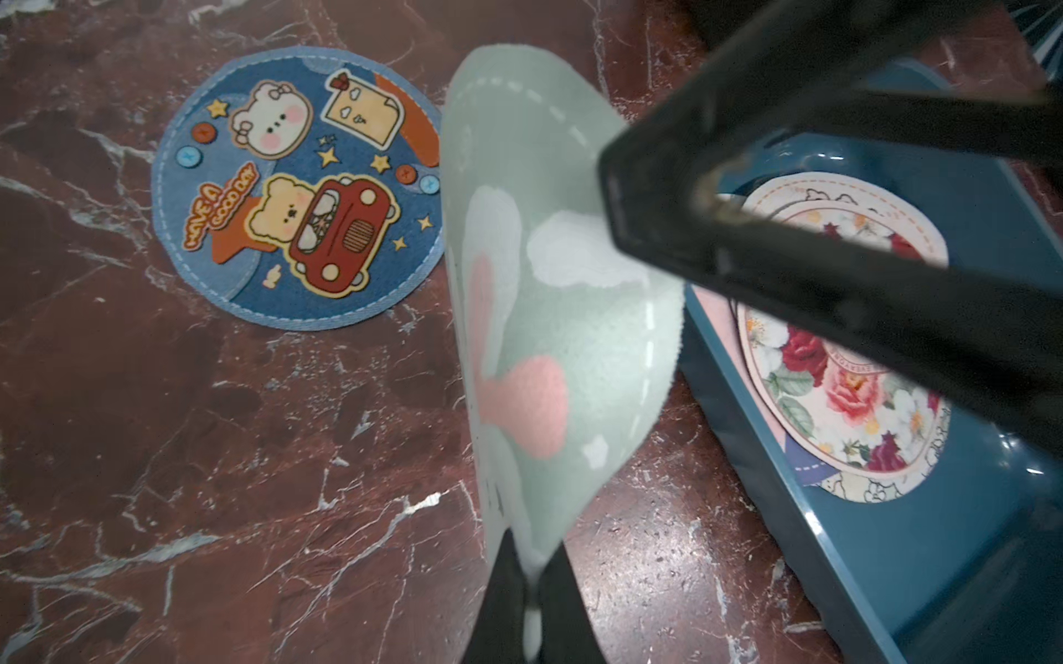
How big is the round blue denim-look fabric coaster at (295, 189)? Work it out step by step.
Physical span ~ 18.3 cm
Edge pixels: (293, 47), (300, 330)
Span in the image = sqrt((300 - 293)**2 + (330 - 47)**2) = 283 px
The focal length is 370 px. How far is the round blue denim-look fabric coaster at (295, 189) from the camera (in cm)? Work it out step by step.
Distance from the camera = focal length * physical span / span in the image = 370 * 18.3 / 283 = 23.9 cm
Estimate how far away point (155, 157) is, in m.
0.226
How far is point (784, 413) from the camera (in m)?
0.231
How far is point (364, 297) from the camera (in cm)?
23.0
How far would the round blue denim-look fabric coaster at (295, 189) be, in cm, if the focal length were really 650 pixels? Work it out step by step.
Distance from the camera = focal length * physical span / span in the image = 650 * 18.3 / 283 = 42.0 cm
